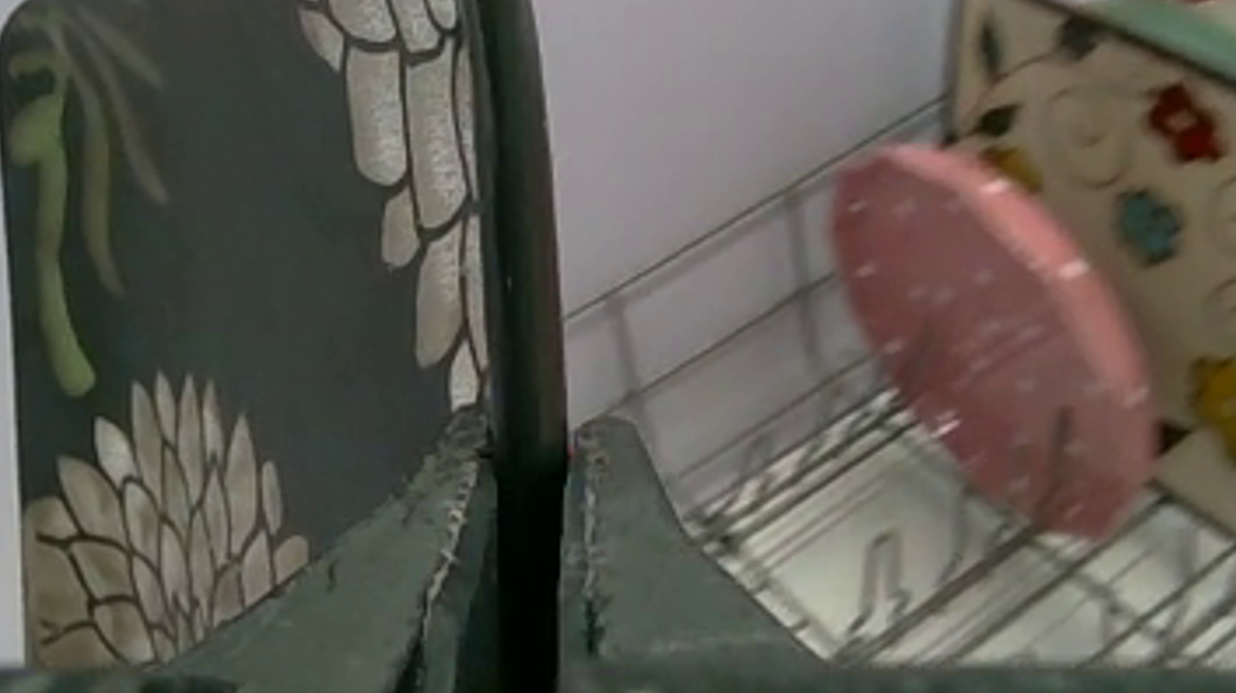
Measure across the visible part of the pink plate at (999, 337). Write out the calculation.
True size ≈ 17.8 cm
Edges: (862, 160), (1130, 501)
Size in pixels = √((1130 - 862)² + (501 - 160)²) = 434 px
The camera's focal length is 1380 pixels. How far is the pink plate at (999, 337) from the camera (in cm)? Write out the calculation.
Depth = focal length · true size / size in pixels = 1380 · 17.8 / 434 = 56.6 cm
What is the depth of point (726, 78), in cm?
62.9
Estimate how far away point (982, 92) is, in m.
0.649
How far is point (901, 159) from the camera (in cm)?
56.9
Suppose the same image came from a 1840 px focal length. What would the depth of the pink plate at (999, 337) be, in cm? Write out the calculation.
Depth = focal length · true size / size in pixels = 1840 · 17.8 / 434 = 75.5 cm
